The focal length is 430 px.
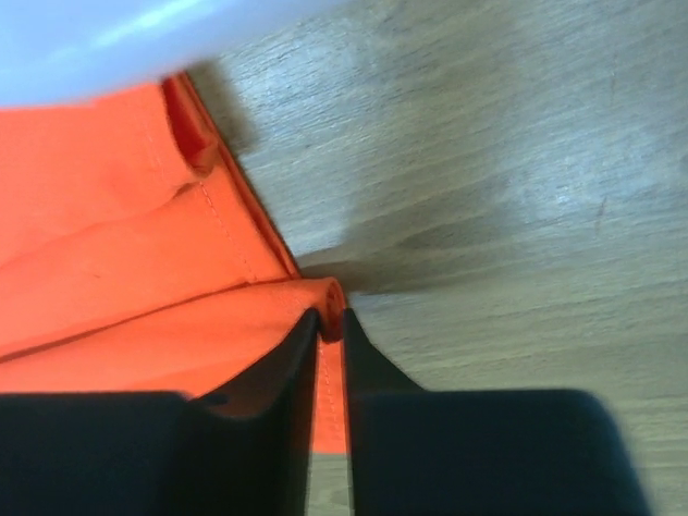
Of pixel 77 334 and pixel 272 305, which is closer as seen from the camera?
pixel 272 305

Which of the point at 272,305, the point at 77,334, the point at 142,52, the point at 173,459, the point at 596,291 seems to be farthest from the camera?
the point at 77,334

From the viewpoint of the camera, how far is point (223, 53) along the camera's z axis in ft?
0.417

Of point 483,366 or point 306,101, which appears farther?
point 483,366

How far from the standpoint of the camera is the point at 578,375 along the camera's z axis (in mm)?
155

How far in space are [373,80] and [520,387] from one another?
125 mm

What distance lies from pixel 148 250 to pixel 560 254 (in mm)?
150

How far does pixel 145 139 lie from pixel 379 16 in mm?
77

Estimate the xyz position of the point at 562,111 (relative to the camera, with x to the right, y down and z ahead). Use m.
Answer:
(0.059, -0.039, 0.114)

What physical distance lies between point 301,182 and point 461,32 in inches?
2.53

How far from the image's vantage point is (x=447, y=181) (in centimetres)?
13.1

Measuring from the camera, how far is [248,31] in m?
0.122

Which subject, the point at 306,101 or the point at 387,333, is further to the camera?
the point at 387,333

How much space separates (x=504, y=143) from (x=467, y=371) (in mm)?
89

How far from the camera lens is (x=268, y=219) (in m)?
0.152

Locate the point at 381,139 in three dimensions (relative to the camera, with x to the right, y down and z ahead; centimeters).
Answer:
(1.1, -3.6, 12.9)

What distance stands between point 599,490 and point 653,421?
168 mm

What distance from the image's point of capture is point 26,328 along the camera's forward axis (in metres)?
0.212

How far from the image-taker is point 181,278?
173 mm

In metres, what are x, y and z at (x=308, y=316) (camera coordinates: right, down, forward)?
(-0.011, 0.019, 0.137)

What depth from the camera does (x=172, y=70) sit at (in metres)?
0.126

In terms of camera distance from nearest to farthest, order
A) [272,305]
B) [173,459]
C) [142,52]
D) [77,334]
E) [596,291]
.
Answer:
1. [173,459]
2. [142,52]
3. [596,291]
4. [272,305]
5. [77,334]

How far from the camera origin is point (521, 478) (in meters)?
0.030
